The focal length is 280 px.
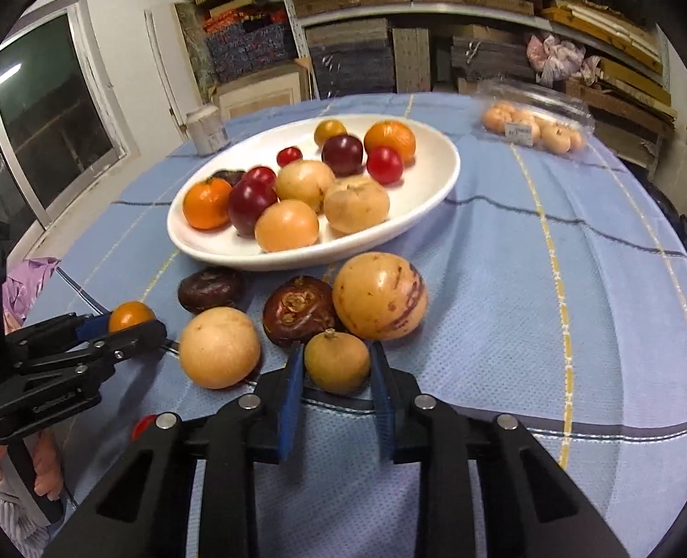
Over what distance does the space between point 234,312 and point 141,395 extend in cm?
9.6

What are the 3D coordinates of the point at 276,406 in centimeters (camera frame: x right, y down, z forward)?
(-2.1, 3.9, 7.7)

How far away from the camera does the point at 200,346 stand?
0.389 ft

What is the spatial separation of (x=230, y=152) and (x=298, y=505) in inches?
13.30

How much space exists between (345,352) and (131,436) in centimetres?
15.0

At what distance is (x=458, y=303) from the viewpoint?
0.143 meters

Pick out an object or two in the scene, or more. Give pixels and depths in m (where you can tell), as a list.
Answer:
- white oval plate (232,256)
- small tan fruit (336,361): 0.109 m
- pale round fruit (220,347): 0.119 m
- striped yellow fruit (379,295): 0.112 m

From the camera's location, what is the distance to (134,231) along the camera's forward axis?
0.286 metres

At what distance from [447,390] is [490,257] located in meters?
0.094

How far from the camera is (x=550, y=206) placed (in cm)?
18.7

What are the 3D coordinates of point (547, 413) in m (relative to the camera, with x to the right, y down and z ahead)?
(0.099, 0.064, 0.094)

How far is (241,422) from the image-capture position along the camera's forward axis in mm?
67

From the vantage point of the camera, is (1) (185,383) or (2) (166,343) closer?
(1) (185,383)

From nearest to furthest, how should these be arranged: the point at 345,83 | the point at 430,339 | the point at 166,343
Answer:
the point at 430,339 < the point at 166,343 < the point at 345,83

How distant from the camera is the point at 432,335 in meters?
0.133

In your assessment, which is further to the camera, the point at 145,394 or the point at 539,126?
the point at 539,126

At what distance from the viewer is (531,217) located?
182 millimetres

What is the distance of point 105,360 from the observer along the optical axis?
105mm
